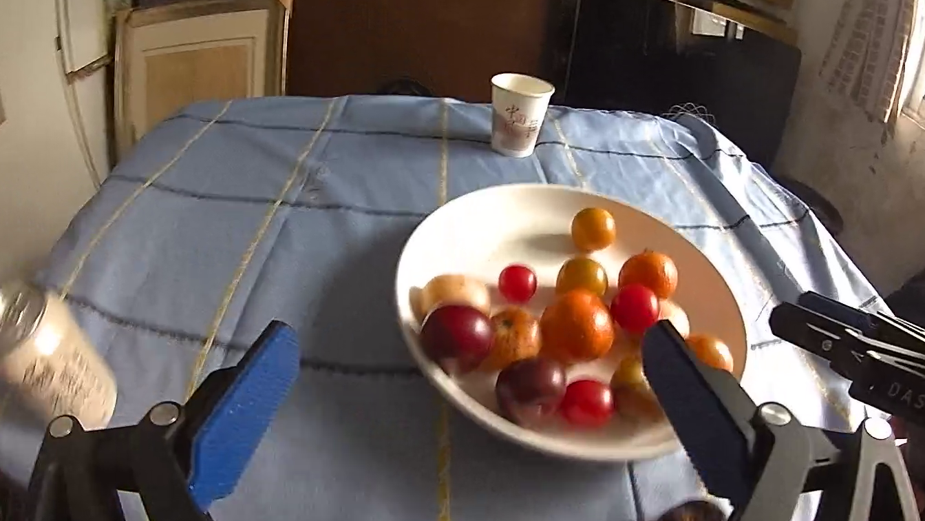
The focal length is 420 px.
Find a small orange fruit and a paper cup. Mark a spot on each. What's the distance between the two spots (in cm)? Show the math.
Small orange fruit: pixel (577, 324), depth: about 23.2 cm
Paper cup: pixel (519, 97), depth: about 44.7 cm
Difference in the image plane: about 18.7 cm
Depth difference = 44.7 - 23.2 = 21.5 cm
Total distance = sqrt(difference in the image plane^2 + depth difference^2) = sqrt(18.7^2 + 21.5^2) = 28.5 cm
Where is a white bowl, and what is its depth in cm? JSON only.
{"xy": [493, 228], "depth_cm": 34.7}
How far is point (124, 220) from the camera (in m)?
0.30
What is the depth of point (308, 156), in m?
0.44
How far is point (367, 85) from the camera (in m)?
1.22
